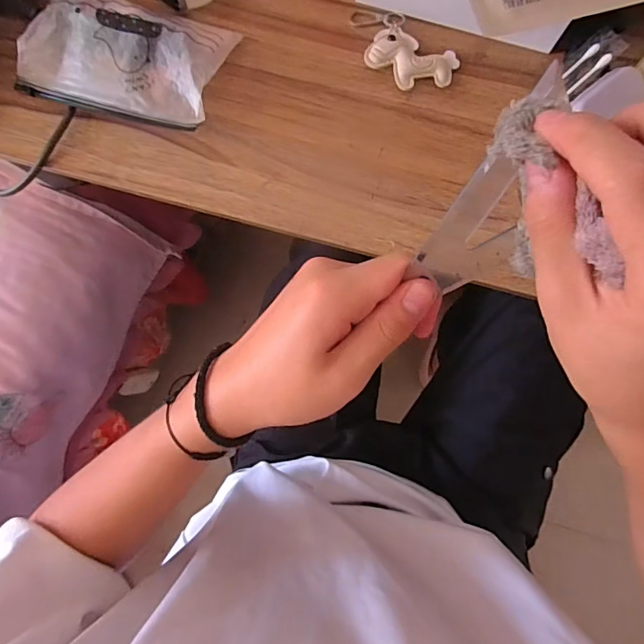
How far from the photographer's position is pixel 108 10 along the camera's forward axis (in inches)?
13.73

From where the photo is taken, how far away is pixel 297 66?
0.367 metres

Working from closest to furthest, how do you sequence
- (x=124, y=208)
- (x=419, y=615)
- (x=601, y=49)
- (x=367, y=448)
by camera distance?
(x=419, y=615), (x=601, y=49), (x=367, y=448), (x=124, y=208)

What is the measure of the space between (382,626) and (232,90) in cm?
38.9

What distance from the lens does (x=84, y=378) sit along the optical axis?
0.665 metres

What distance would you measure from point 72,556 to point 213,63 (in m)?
0.362

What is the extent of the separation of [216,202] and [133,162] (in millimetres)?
79

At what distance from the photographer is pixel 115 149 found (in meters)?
0.369

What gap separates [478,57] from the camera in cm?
36.0

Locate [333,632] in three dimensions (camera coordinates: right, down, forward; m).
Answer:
(0.006, 0.169, 0.260)

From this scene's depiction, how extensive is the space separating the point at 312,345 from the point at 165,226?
54.0cm

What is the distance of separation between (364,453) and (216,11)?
1.497 ft

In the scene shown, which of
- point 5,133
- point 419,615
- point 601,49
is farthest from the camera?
point 5,133

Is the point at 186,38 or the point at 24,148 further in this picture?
the point at 24,148

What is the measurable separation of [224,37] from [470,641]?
44.9cm

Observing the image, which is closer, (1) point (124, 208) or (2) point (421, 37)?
(2) point (421, 37)

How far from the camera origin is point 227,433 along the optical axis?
0.245 m

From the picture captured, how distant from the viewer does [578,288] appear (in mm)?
173

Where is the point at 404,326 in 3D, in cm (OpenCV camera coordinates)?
(3.8, 0.2, 21.5)

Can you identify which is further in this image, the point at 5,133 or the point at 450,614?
the point at 5,133

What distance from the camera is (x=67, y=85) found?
360 millimetres

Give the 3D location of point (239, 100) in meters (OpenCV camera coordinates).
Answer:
(-0.068, -0.183, 0.366)

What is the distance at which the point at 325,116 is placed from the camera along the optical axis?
1.189 ft
